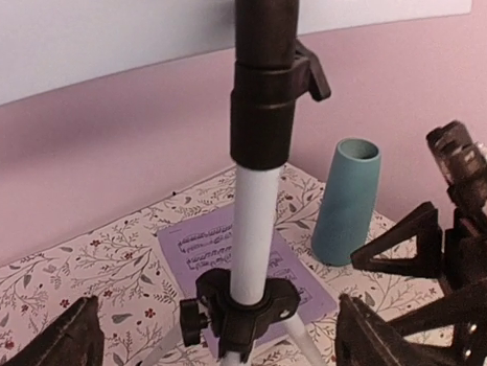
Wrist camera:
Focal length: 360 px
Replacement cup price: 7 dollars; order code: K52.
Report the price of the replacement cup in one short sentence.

The replacement cup costs 7 dollars.

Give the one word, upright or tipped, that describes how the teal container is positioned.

Upright

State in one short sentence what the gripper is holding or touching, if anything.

The gripper does not appear to be holding anything.

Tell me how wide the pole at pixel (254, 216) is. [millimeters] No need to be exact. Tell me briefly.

Roughly 18 mm.

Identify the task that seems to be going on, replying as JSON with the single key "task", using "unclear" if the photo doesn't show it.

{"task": "unclear"}

